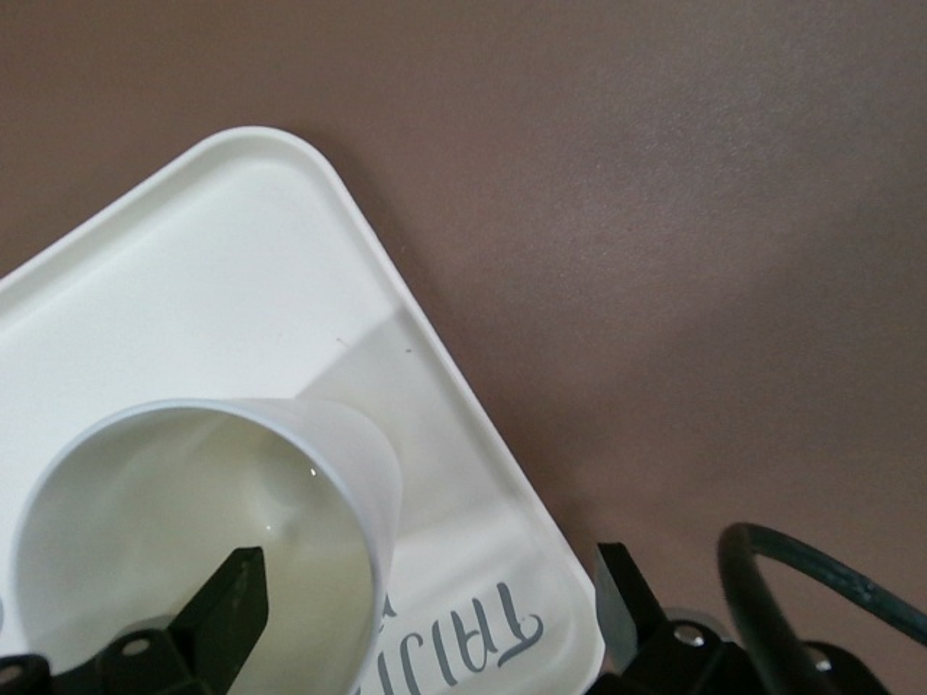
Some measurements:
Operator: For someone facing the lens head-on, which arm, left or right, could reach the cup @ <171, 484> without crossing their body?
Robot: right
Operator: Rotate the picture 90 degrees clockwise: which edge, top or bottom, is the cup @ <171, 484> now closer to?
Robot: top
